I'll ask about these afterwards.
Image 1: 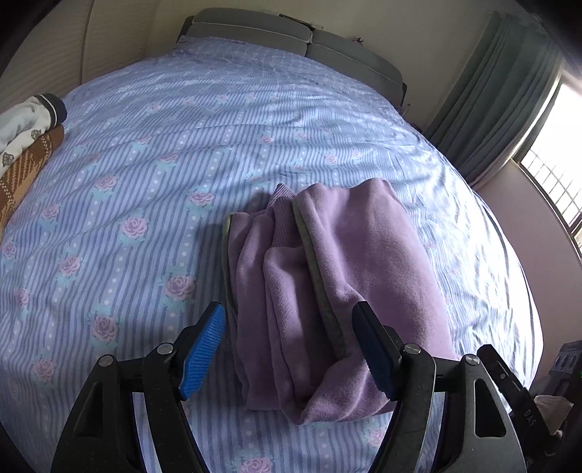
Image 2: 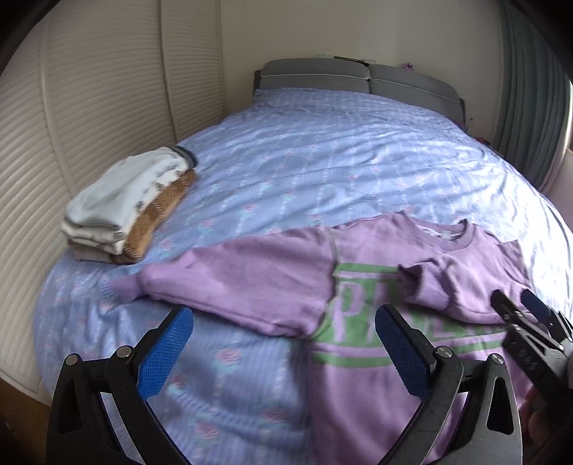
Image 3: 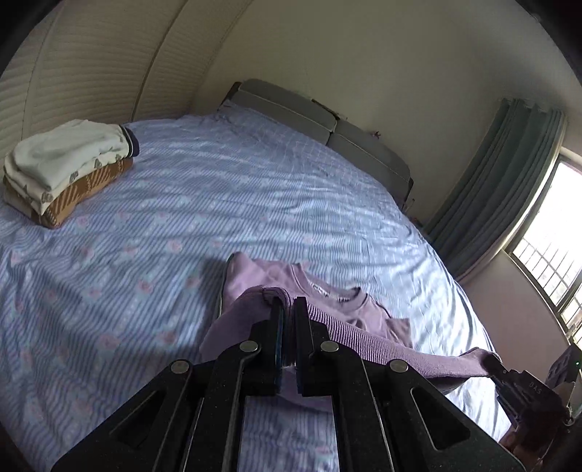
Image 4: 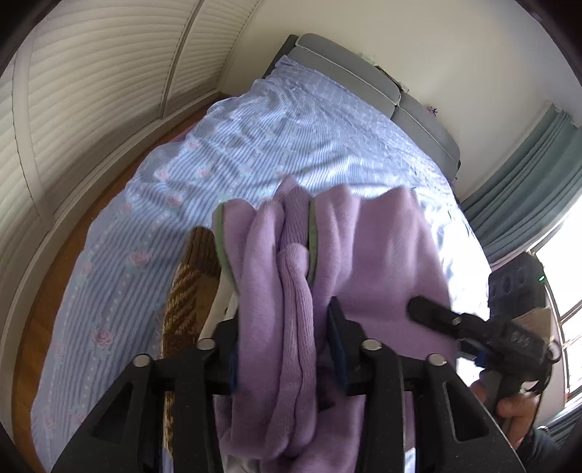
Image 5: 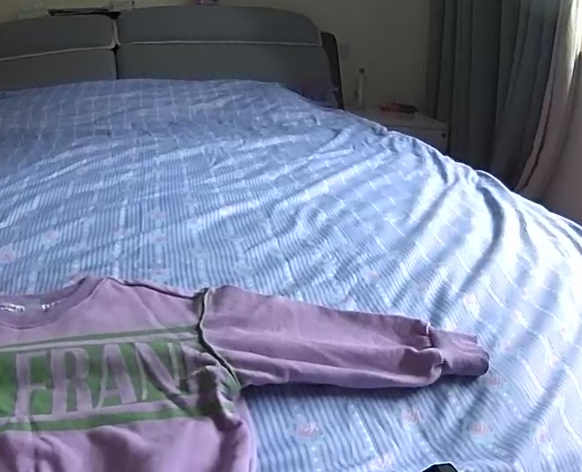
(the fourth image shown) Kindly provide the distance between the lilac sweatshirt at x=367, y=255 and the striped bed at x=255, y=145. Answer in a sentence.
The lilac sweatshirt at x=367, y=255 and the striped bed at x=255, y=145 sit about 13 inches from each other.
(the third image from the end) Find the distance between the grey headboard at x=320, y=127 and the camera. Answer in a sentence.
The grey headboard at x=320, y=127 sits 66 inches from the camera.
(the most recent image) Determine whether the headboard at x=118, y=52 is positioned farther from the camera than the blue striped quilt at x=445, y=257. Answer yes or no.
Yes
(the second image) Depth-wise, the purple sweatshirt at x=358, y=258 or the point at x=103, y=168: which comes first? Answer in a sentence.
Of the purple sweatshirt at x=358, y=258 and the point at x=103, y=168, the one in front from the camera's view is the purple sweatshirt at x=358, y=258.
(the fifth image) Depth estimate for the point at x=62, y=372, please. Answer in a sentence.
The camera is separated from the point at x=62, y=372 by 17 inches.
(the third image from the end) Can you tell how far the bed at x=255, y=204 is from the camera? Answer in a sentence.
Along the camera's viewing axis, the bed at x=255, y=204 is 19 inches out.
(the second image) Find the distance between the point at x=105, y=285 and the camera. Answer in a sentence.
The distance from the camera to the point at x=105, y=285 is 10 inches.
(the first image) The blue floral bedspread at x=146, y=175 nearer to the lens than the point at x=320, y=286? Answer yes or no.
No
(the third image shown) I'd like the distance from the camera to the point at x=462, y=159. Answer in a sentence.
Relative to the camera, the point at x=462, y=159 sits at a depth of 74 inches.
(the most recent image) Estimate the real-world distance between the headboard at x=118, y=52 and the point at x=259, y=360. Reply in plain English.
Straight-line distance, the headboard at x=118, y=52 to the point at x=259, y=360: 74 inches.
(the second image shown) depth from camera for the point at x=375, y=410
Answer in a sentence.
The range from the camera to the point at x=375, y=410 is 6 inches.
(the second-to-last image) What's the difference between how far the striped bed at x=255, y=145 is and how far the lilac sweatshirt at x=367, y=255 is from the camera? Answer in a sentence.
The distance from the camera to the striped bed at x=255, y=145 minus the distance to the lilac sweatshirt at x=367, y=255 comes out to 10 inches.
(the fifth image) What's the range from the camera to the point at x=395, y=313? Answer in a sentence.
The point at x=395, y=313 sits 23 inches from the camera.
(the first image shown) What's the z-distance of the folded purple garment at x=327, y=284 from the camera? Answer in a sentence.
The camera's distance to the folded purple garment at x=327, y=284 comes out to 5 inches.
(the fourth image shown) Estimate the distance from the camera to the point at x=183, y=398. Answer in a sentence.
The point at x=183, y=398 appears at a camera distance of 2 inches.
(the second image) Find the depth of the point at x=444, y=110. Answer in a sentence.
The distance between the lens and the point at x=444, y=110 is 47 inches.
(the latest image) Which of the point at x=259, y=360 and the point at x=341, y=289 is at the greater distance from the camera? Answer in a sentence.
Of the point at x=259, y=360 and the point at x=341, y=289, the more distant from the viewpoint is the point at x=341, y=289.
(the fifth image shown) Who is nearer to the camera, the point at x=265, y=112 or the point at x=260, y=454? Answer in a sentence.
Between the point at x=265, y=112 and the point at x=260, y=454, the one closer to the camera is the point at x=260, y=454.
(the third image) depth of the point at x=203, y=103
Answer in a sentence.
The image puts the point at x=203, y=103 at a depth of 71 inches.
